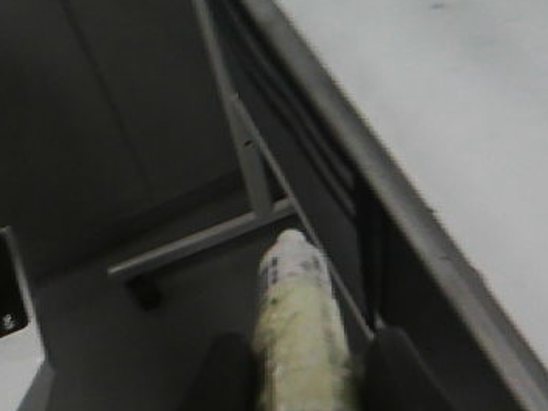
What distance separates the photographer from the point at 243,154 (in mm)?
1152

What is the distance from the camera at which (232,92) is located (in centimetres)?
102.1

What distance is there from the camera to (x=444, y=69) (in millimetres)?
378

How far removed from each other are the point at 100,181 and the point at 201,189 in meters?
0.171

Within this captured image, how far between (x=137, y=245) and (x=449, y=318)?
102.7 centimetres

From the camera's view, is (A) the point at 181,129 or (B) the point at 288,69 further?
(A) the point at 181,129

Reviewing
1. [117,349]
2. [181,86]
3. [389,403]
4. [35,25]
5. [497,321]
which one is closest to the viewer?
[389,403]

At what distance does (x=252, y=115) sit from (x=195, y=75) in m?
0.197

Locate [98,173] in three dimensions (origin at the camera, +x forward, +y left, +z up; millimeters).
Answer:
(1170, 265, 49)

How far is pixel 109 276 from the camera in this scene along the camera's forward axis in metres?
1.346

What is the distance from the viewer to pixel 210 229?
1.320 meters

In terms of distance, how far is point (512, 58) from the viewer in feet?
1.135

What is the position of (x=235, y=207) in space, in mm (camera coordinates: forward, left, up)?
(1324, 66, -4)

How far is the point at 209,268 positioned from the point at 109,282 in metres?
0.177

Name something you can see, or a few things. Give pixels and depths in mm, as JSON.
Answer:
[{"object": "marker", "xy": [305, 403], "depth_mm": 91}]

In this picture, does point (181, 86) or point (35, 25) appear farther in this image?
point (181, 86)

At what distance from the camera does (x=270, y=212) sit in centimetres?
129.6

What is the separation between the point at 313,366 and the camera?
99mm
